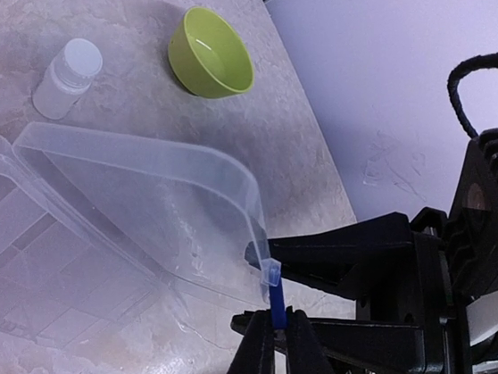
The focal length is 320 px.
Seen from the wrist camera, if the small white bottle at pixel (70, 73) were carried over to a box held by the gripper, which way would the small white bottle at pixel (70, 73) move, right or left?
right
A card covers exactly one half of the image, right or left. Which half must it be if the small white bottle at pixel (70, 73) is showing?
right
